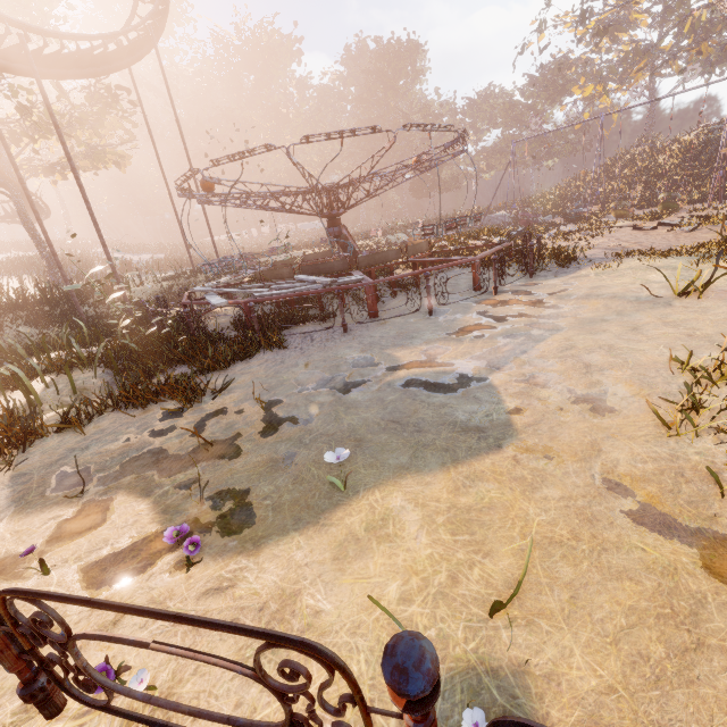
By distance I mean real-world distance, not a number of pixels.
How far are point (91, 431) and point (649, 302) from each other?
9.25 metres

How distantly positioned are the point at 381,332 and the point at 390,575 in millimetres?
5734

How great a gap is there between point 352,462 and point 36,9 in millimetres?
35576

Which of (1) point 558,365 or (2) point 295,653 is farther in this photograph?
(1) point 558,365

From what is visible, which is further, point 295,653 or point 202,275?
point 202,275

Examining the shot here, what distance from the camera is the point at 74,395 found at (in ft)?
25.1

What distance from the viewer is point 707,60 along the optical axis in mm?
42406

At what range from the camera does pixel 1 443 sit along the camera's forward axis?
4.86 metres

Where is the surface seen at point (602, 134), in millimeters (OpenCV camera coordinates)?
(15346, -14689, 23328)

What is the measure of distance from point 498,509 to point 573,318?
5.05m

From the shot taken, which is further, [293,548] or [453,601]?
[293,548]

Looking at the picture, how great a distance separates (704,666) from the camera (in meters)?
1.67

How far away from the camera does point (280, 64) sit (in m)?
62.7

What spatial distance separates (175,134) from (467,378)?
7190cm

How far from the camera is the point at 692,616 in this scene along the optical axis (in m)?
1.86

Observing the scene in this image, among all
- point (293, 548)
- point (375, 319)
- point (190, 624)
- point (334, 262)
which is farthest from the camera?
point (334, 262)

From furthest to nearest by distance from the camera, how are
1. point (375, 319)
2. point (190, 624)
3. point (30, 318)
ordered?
point (30, 318) > point (375, 319) > point (190, 624)

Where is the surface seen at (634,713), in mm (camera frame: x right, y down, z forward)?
(1157, 1496, 1552)

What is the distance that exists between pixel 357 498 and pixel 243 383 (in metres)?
3.71

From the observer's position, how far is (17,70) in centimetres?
1239

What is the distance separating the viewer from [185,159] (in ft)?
201

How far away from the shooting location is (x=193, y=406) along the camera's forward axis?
18.3ft

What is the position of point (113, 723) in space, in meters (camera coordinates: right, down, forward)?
(-1.25, 1.79, 1.81)
